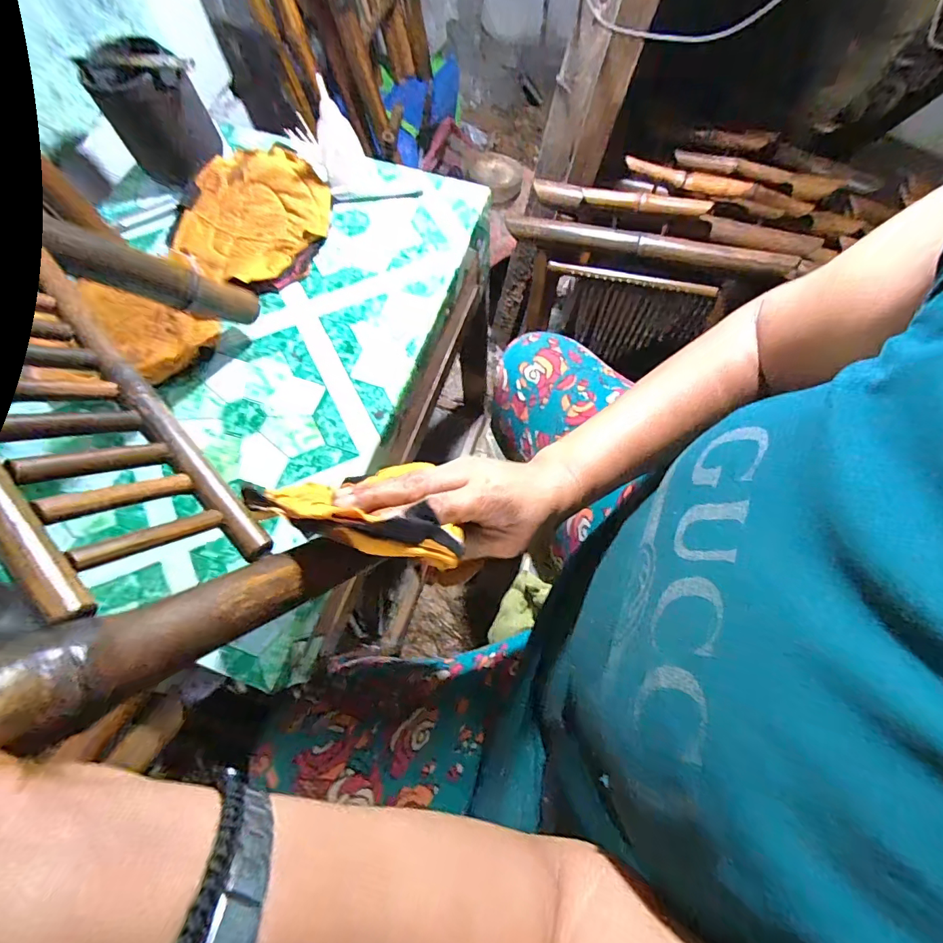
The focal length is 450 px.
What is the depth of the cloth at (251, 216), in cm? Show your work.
Edges: (177, 223), (330, 223)
Actual span ≈ 16.1 cm
Apparent span = 330 - 177 = 153 px
Depth = focal length · actual span / apparent span = 450 · 16.1 / 153 = 47.4 cm
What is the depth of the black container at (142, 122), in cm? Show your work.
Edges: (98, 44), (193, 182)
Actual span ≈ 17.7 cm
Apparent span = √((193 - 98)² + (182 - 44)²) = 168 px
Depth = focal length · actual span / apparent span = 450 · 17.7 / 168 = 47.4 cm
